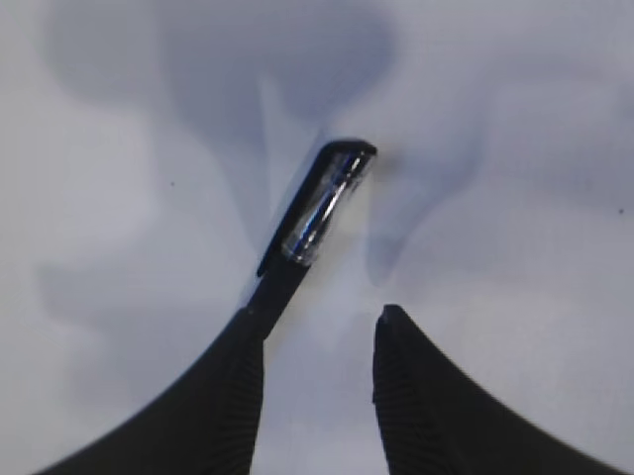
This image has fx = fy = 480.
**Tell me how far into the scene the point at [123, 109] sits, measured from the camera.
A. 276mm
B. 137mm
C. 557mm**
B. 137mm

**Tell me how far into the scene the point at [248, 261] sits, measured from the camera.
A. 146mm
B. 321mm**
A. 146mm

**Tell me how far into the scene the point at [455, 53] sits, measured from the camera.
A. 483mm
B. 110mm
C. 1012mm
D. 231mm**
B. 110mm

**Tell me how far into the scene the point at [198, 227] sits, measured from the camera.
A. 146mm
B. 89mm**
A. 146mm

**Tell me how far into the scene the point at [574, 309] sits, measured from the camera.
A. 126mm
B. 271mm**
A. 126mm

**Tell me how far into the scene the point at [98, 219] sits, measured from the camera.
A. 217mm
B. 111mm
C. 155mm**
C. 155mm

